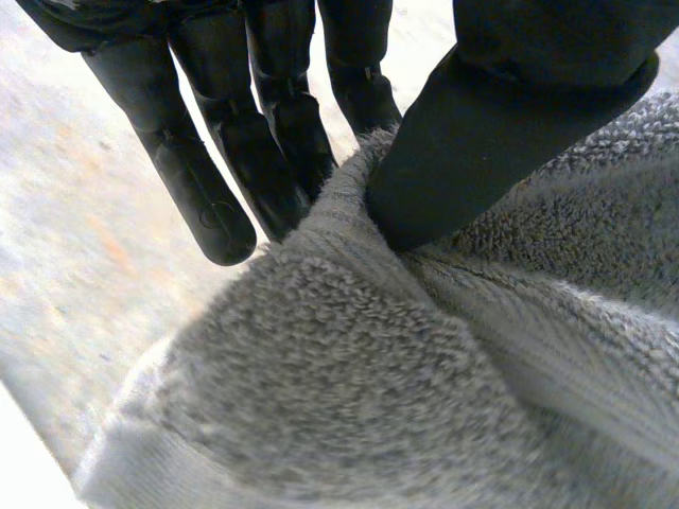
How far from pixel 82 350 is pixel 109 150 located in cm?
30.6

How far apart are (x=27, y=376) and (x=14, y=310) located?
0.318 ft

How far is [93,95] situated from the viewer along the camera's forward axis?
0.651 m

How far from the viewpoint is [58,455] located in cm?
57.7

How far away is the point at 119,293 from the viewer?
2.023 ft

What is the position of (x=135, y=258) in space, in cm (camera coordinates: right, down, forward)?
(-31.0, 0.0, 62.7)

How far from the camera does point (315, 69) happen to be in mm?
719

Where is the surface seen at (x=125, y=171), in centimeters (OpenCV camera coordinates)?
(-33.3, -13.5, 64.2)

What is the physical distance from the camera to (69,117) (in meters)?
0.641

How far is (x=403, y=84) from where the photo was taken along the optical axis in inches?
29.04

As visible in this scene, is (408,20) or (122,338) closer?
(122,338)

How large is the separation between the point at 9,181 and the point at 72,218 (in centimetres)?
10.6

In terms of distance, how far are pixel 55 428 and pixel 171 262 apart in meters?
0.279

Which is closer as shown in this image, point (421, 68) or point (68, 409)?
point (68, 409)

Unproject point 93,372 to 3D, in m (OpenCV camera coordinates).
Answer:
(-0.356, 0.166, 0.597)

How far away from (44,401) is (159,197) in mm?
333

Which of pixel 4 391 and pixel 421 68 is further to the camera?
pixel 421 68

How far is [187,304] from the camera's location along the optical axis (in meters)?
0.629

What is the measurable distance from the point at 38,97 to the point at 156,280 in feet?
1.117

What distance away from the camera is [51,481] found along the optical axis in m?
0.544

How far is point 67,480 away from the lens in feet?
1.874
